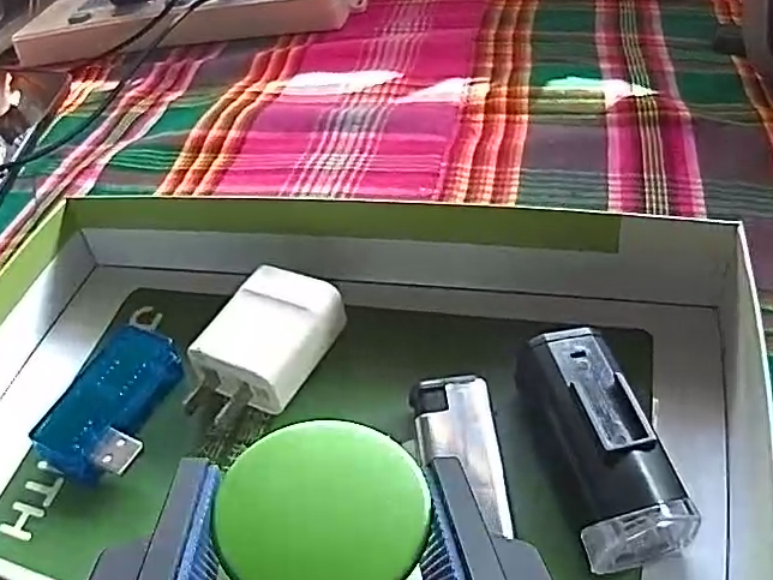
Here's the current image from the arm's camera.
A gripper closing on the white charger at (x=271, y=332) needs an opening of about 5 cm.
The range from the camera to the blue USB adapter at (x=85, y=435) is 21 cm.
